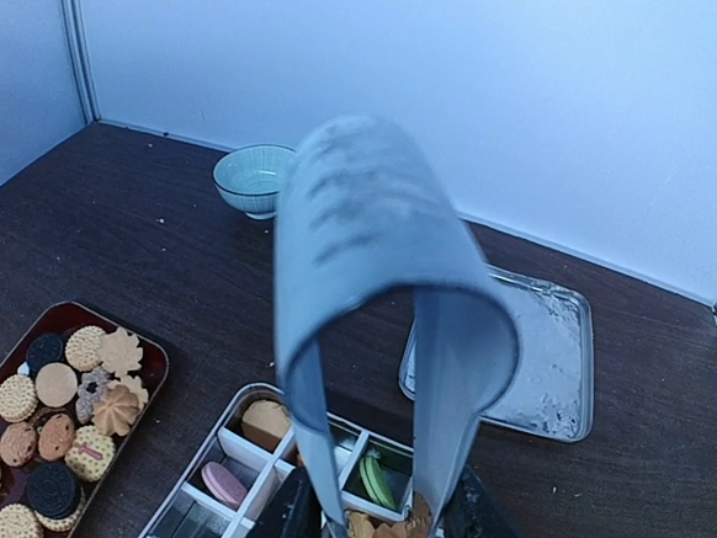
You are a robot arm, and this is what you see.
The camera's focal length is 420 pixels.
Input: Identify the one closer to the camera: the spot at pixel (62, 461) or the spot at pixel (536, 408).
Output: The spot at pixel (62, 461)
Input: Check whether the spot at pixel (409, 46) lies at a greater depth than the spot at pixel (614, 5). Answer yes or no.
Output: Yes
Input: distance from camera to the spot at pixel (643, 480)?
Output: 285 mm
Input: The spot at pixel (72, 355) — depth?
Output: 319 mm
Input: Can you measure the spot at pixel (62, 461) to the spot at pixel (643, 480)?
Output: 499 mm
